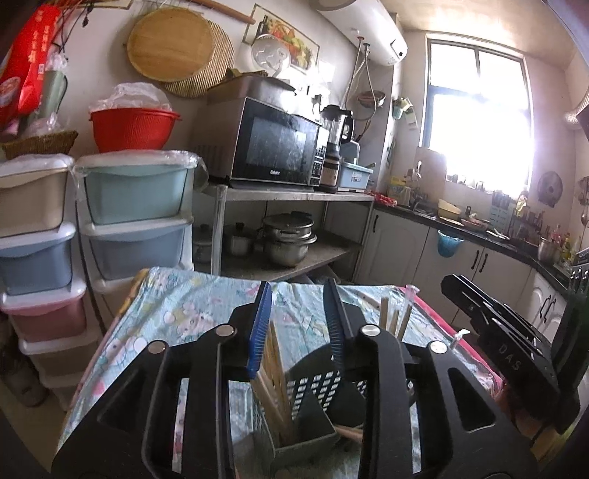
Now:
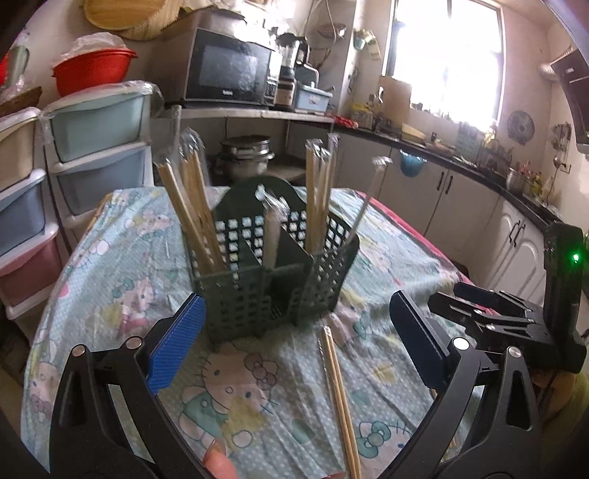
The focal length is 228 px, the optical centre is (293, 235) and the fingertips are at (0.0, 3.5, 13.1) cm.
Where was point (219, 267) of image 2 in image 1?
[289, 431]
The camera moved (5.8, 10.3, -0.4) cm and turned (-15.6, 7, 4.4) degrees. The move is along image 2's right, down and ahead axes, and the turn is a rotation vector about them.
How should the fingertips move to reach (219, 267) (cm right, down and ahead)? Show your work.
In image 1: (289, 431)
Lens distortion: too large to triangulate
Estimated depth ≈ 22.7 cm
Right of the camera ≈ -7.8 cm
Down from the camera ≈ 3.4 cm
Offset = (right, down, depth) - fingertips = (-7.8, 3.4, 22.7) - (0.0, 3.5, 13.1) = (-7.8, -0.1, 9.6) cm
Between the fingers? no
